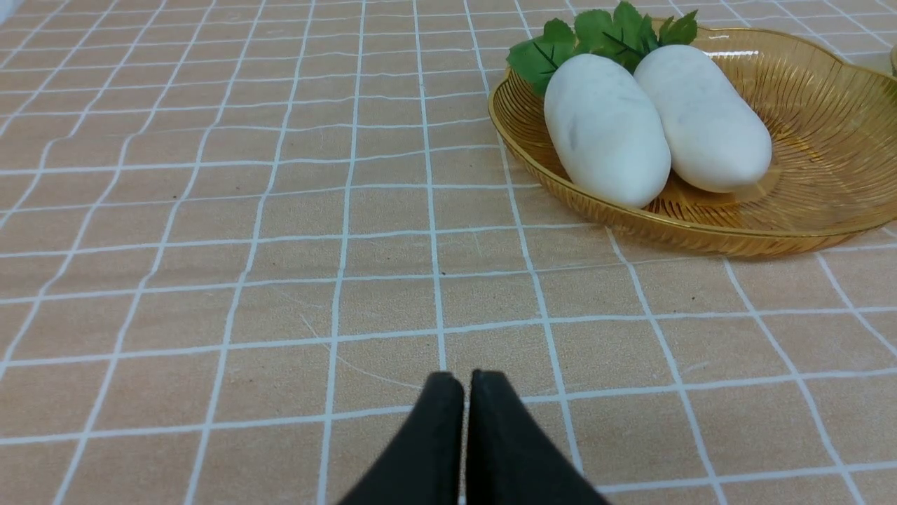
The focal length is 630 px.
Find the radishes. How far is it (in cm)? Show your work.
Pixel: (606, 130)
Opposite edges: (557, 153), (656, 111)
Apparent span = √((656 - 557)² + (153 - 111)²) = 108 px
True span ≈ 5.5 cm
Distance = focal length × true span / apparent span = 630 × 5.5 / 108 = 32.1 cm
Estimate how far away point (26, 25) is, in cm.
53.5
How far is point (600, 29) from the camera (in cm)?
39.9
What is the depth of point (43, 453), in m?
0.241
